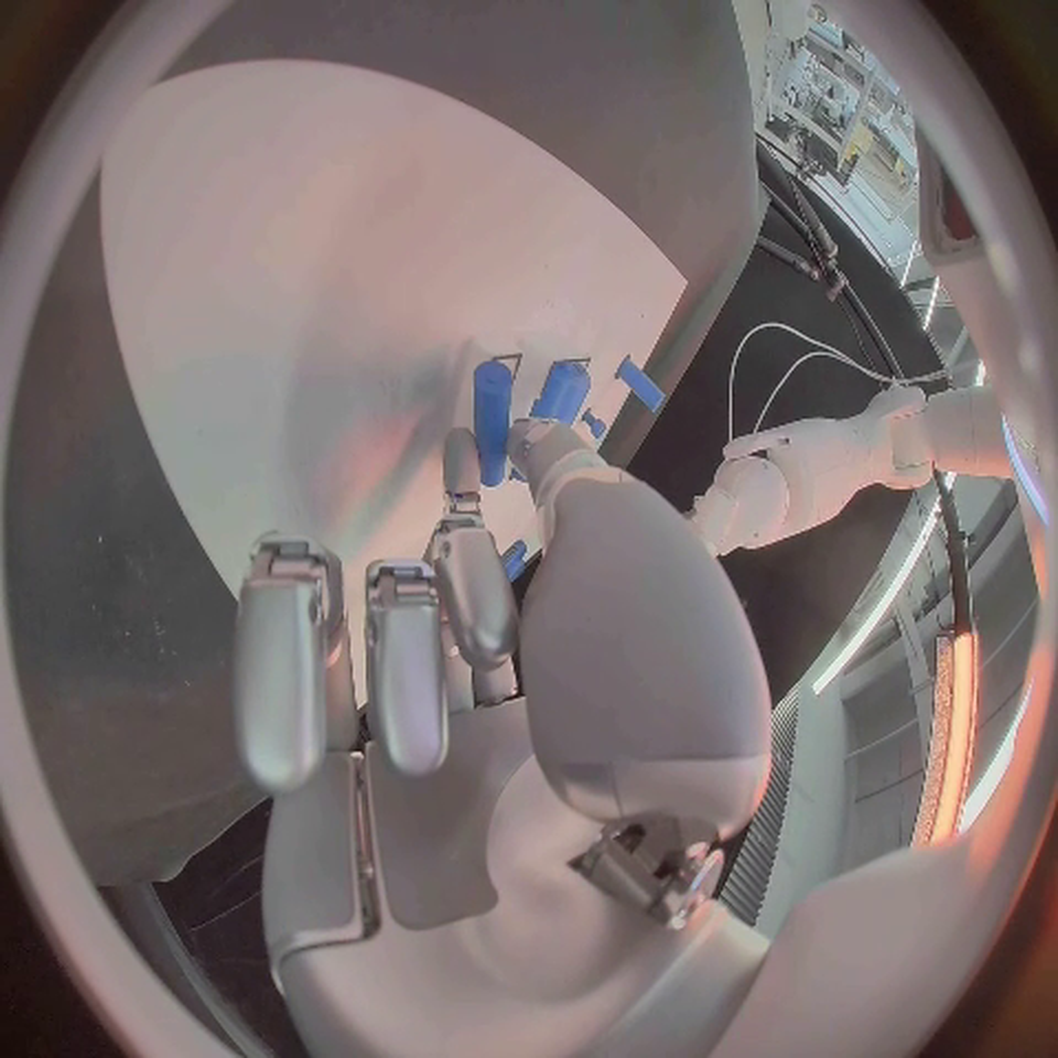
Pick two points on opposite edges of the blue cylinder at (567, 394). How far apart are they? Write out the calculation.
Real span ≈ 2.1 cm
Edge pixels: (546, 384), (584, 402)
Span in pixels = √((584 - 546)² + (402 - 384)²) = 42 px
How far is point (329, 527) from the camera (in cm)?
11.0
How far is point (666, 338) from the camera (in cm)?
31.6
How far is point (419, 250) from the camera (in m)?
0.070
